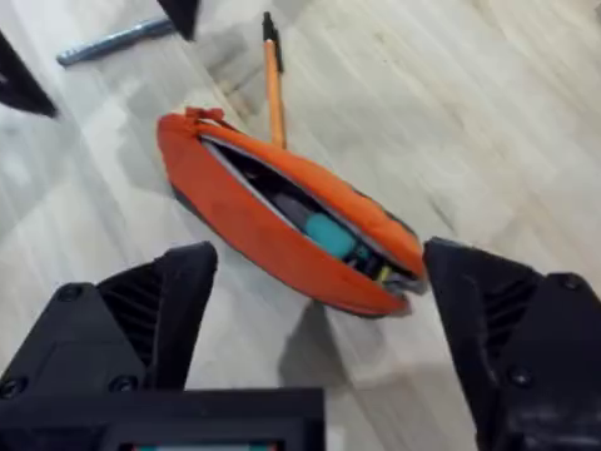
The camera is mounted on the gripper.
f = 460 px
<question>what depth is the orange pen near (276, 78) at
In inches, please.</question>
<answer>That's 16.3 in.</answer>
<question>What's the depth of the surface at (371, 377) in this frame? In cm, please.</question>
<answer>34.4 cm from the camera.</answer>
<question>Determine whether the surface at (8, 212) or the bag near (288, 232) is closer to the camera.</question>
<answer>The bag near (288, 232) is closer.</answer>
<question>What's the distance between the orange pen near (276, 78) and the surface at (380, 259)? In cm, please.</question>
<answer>Somewhere around 19.3 cm.</answer>
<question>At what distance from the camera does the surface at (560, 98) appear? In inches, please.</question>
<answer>It's roughly 14.2 in from the lens.</answer>
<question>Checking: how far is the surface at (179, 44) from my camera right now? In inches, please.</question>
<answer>The surface at (179, 44) sits about 18.0 in away.</answer>
